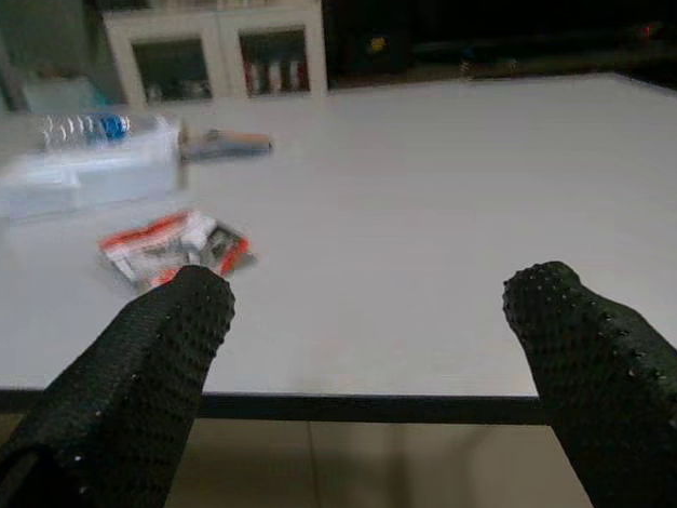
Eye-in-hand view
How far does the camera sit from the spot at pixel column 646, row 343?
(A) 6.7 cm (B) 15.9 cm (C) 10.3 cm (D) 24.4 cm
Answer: A
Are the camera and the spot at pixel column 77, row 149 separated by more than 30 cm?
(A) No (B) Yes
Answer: B
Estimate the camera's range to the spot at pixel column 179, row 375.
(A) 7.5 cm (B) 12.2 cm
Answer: A
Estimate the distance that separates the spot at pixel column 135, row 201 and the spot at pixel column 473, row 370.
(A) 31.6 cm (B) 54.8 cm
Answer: A
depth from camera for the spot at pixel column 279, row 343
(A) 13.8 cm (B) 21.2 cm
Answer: B
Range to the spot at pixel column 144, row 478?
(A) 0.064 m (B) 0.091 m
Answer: A
